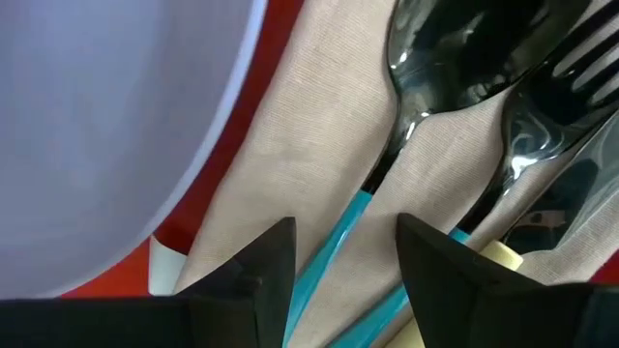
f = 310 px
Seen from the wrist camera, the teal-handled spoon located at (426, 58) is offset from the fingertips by 2.0 centimeters right.
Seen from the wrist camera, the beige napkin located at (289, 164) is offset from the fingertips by 1.9 centimeters left.
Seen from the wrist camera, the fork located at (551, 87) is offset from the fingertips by 5.3 centimeters right.
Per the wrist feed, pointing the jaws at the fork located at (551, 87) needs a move up.
